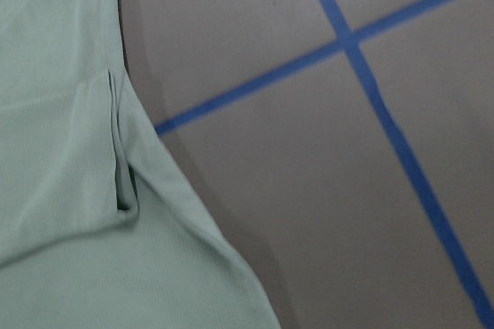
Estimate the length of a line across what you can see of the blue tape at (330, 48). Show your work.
Physical size ≈ 14.6 cm
Opposite edges: (157, 131), (339, 45)
Size in pixels = √((339 - 157)² + (131 - 45)²) = 201 px
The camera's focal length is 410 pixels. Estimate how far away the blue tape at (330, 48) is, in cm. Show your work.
Depth = focal length × physical size / size in pixels = 410 × 14.6 / 201 = 29.8 cm
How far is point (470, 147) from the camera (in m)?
0.25
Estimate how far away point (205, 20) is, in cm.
31.6
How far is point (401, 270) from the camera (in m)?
0.25
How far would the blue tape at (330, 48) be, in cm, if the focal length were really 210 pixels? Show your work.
Depth = focal length × physical size / size in pixels = 210 × 14.6 / 201 = 15.3 cm
